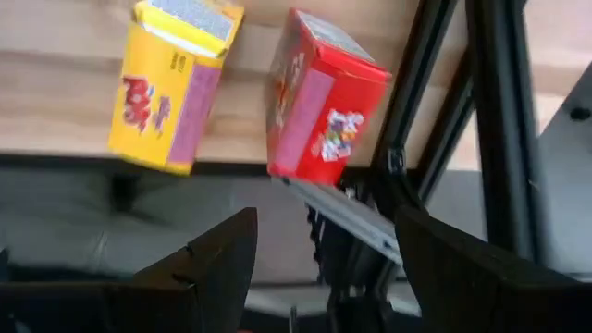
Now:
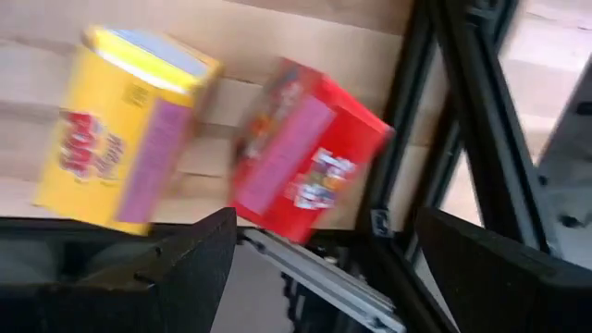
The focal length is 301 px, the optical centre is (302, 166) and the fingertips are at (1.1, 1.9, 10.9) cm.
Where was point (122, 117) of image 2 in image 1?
[167, 81]
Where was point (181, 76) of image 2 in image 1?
[210, 40]
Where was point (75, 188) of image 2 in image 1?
[137, 139]
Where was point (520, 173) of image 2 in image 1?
[521, 127]
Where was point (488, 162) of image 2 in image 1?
[492, 117]
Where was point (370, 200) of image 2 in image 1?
[387, 139]
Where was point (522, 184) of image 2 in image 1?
[520, 136]
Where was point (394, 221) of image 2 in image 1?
[409, 160]
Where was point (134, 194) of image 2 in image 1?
[181, 143]
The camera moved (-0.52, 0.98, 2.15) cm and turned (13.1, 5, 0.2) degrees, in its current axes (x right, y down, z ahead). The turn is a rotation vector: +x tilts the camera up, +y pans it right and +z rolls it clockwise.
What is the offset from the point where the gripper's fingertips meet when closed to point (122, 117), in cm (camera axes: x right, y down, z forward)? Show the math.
Match in image 1: (167, 81)
Lens distortion: small
With the camera's turn undone = (167, 81) rotated by (-13.1, -5, -0.2) degrees = (140, 150)
Parallax in y = 150 - 117 = 33 px
Pixels from centre = 150 - 166 = -16 px
Depth = (focal length * move down - pixels from centre * move ahead) / parallax = (301 * 0.98 - (-16) * 2.15) / 33 = (294.98 - (-34.4)) / 33 = 329.38 / 33 = 10.0 cm
Right of the camera = (x - centre x) * depth / focal length = (122 - 302) * 10.0 / 301 = -6.0 cm
Down from the camera = (y - centre y) * depth / focal length = (117 - 166) * 10.0 / 301 = -1.6 cm
Offset = (right, down, depth) - fingertips = (-6.0, -1.6, 10.0) - (1.1, 1.9, 10.9) = (-7.1, -3.5, -0.9) cm
Between the fingers? no
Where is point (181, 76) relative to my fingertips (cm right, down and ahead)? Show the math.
Match in image 1: (210, 40)
Lens distortion: small
With the camera's turn undone = (210, 40) rotated by (-13.1, -5, -0.2) degrees = (187, 113)
Parallax in y = 113 - 76 = 37 px
Pixels from centre = 113 - 166 = -53 px
Depth = (focal length * move down - pixels from centre * move ahead) / parallax = (301 * 0.98 - (-53) * 2.15) / 37 = (294.98 - (-113.95)) / 37 = 408.93 / 37 = 11.1 cm
Right of the camera = (x - centre x) * depth / focal length = (181 - 302) * 11.1 / 301 = -4.5 cm
Down from the camera = (y - centre y) * depth / focal length = (76 - 166) * 11.1 / 301 = -3.3 cm
Offset = (right, down, depth) - fingertips = (-4.5, -3.3, 11.1) - (1.1, 1.9, 10.9) = (-5.6, -5.2, 0.2) cm
Between the fingers? no
